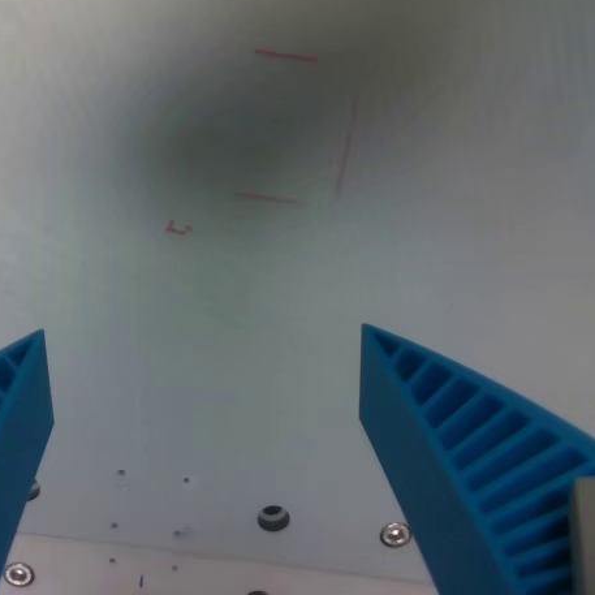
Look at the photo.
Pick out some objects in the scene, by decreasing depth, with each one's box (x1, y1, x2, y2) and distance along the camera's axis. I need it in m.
1. metal screw: [4, 562, 35, 587], 0.469 m
2. metal screw: [380, 522, 413, 548], 0.455 m
3. metal screw: [256, 505, 290, 533], 0.451 m

